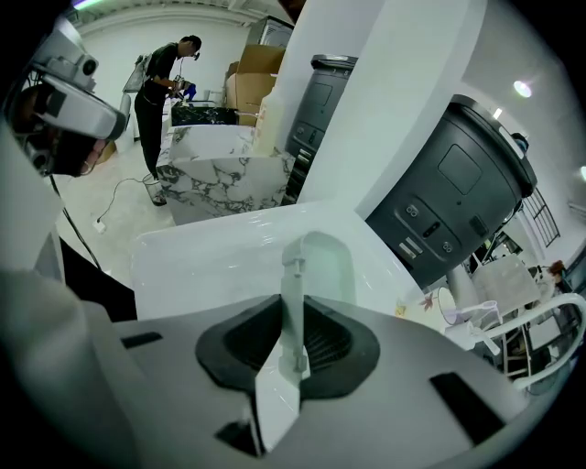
- closer one (the handle at pixel (291, 285), point (253, 274)): the handle at pixel (291, 285)
- estimated depth of point (401, 193): 468 mm
- point (190, 254) range from camera: 174 mm
- closest to lens, point (391, 237) or point (326, 265): point (326, 265)
